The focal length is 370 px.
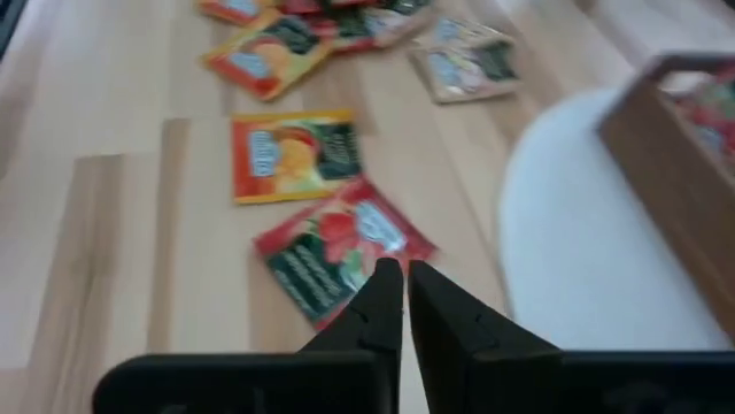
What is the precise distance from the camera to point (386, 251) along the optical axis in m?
0.19

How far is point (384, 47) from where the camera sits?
29.2cm

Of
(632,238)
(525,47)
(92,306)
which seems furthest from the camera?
(525,47)

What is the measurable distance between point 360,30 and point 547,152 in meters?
0.17

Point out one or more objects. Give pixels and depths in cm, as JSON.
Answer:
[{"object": "round white plate", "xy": [574, 265], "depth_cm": 20.1}]

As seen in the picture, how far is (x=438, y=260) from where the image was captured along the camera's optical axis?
19.3 centimetres

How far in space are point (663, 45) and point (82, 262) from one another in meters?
0.51

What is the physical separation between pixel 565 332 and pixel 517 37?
0.27 metres

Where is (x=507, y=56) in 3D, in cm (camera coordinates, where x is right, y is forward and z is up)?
(11.7, 31.3, 12.9)

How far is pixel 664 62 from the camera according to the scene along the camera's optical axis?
0.24m

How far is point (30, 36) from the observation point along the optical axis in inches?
9.79

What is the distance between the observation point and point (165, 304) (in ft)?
0.55

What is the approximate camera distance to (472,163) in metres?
0.24

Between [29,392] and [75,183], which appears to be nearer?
[29,392]

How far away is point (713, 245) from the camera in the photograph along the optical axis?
208mm

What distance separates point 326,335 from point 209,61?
25.3 centimetres

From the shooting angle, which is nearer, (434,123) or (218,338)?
(218,338)

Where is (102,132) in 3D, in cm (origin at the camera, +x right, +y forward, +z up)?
(-15.4, 21.4, 4.5)
